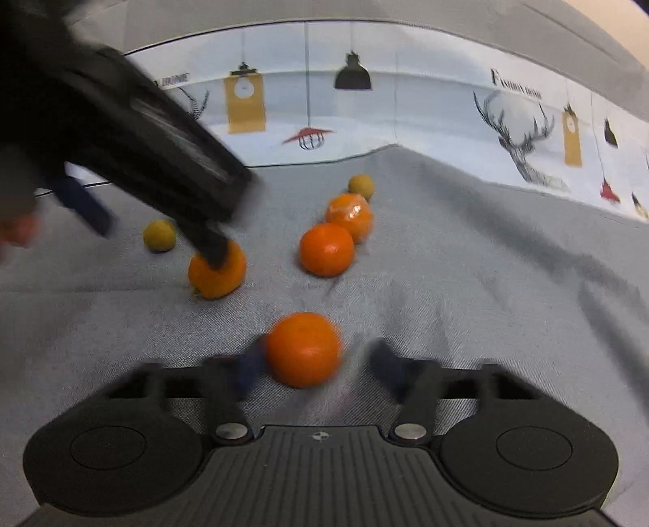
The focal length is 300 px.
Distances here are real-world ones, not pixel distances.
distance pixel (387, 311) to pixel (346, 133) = 30.2 centimetres
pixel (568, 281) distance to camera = 19.3 centimetres
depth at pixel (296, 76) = 38.6 centimetres
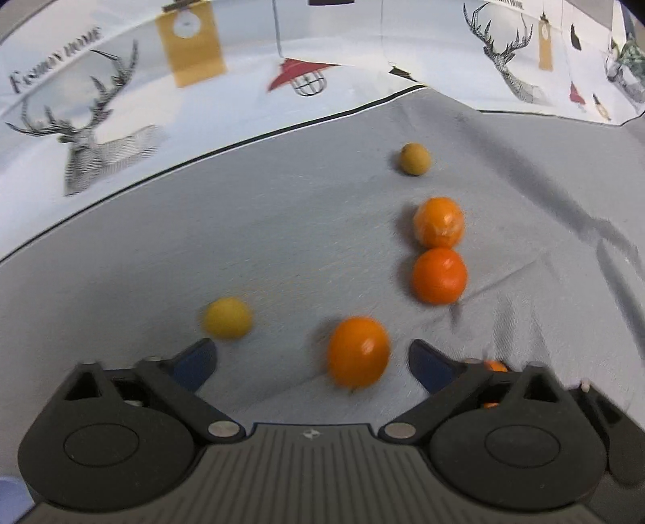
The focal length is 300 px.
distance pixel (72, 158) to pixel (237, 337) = 27.7 centimetres
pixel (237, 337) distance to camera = 16.4 centimetres
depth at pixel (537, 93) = 33.8 centimetres
